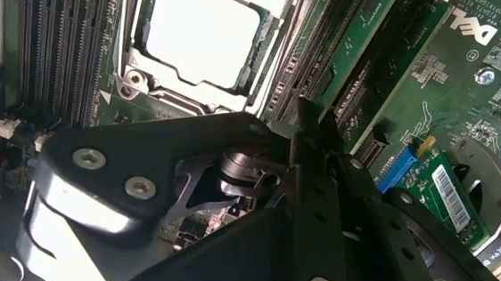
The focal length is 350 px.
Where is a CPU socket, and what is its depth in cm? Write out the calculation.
Position in the image: (218, 4)
Edges: (127, 9), (298, 32)
Apparent size = √((298 - 127)² + (32 - 9)²) = 173 px
Physical size ≈ 7.6 cm
Distance from the camera = focal length × physical size / apparent size = 350 × 7.6 / 173 = 15.4 cm
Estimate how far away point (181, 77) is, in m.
0.166
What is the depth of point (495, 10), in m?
0.143
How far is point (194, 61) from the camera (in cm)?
16.0
